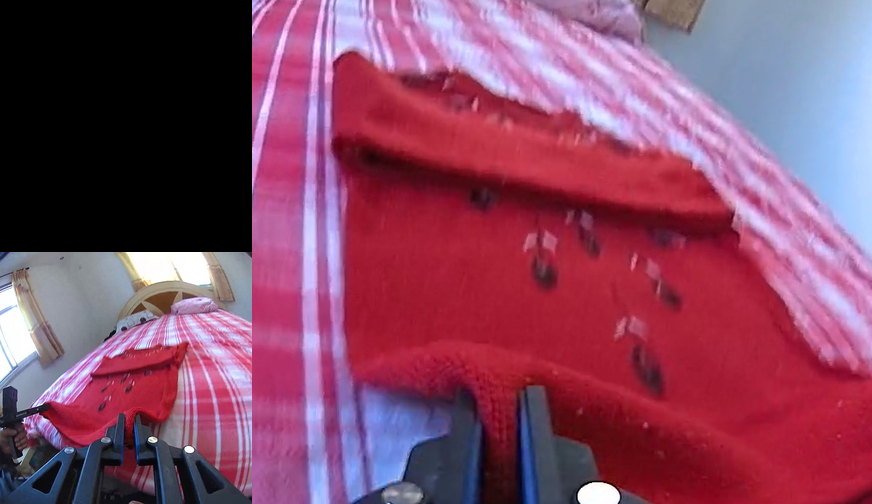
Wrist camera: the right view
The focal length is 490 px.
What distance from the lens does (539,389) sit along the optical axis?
0.12 meters

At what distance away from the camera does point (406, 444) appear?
0.605ft

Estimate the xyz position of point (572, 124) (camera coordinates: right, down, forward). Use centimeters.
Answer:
(1.4, -15.1, 56.6)

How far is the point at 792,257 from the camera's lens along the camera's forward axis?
0.56 meters

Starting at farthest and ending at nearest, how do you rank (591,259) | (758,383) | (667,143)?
(667,143) → (591,259) → (758,383)

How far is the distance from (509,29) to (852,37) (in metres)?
1.62

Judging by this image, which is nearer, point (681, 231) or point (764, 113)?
point (681, 231)

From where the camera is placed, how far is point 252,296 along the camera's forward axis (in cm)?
20.1

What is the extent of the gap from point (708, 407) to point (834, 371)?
0.583 feet

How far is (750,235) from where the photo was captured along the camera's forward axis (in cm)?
54.7

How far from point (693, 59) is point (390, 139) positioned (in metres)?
2.22

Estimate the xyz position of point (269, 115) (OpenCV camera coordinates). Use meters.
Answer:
(-0.231, -0.113, 0.333)

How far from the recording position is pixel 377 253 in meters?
0.26

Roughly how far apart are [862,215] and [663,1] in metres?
1.19

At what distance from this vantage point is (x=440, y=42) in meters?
0.65

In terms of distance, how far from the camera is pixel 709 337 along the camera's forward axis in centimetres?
33.2

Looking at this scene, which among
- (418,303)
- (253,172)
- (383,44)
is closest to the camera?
(418,303)

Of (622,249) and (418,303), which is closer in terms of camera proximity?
(418,303)

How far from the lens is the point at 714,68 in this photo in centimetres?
227.8

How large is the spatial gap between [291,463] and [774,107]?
2324 millimetres

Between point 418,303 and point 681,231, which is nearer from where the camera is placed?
point 418,303

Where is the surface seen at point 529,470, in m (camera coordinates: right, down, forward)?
(-0.005, 0.042, 0.089)

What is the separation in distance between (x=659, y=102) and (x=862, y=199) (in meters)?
1.20
